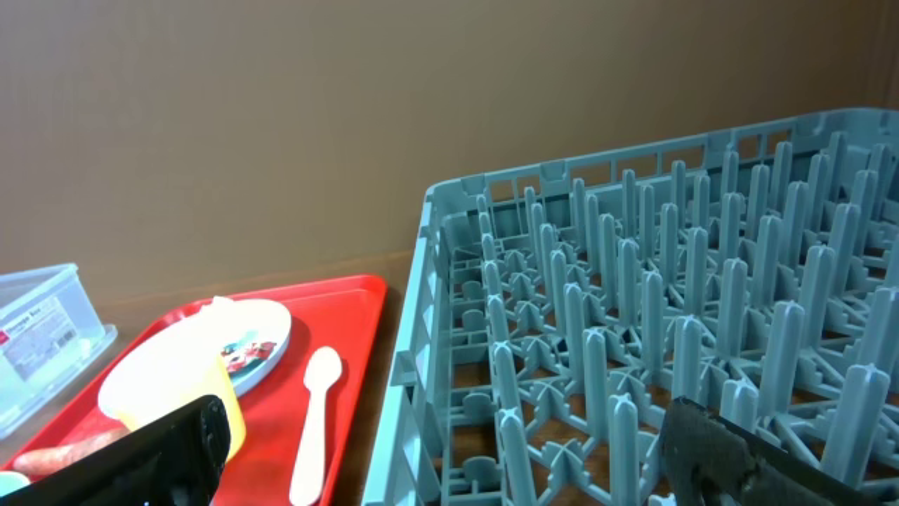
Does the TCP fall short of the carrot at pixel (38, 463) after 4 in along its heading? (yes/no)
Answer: yes
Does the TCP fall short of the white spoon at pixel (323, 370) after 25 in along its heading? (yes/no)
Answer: no
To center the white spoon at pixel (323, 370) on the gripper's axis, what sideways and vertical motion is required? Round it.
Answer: Go 11 cm to the left and 20 cm down.
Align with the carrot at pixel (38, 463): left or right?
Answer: I'm going with left.
